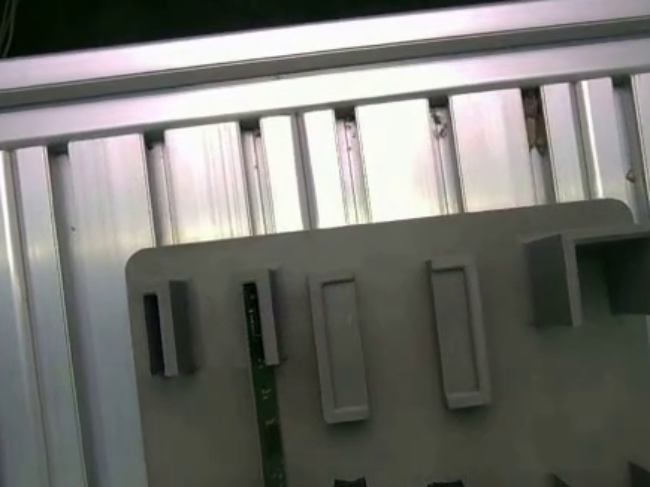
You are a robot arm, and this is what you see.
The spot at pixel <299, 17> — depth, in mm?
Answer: 1109mm.
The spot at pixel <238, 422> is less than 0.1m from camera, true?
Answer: No.
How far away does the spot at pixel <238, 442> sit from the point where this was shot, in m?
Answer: 0.233m.
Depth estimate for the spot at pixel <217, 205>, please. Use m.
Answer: 0.249m.
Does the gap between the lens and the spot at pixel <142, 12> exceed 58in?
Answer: No.
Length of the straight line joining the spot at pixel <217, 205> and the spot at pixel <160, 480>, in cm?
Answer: 11.3cm.
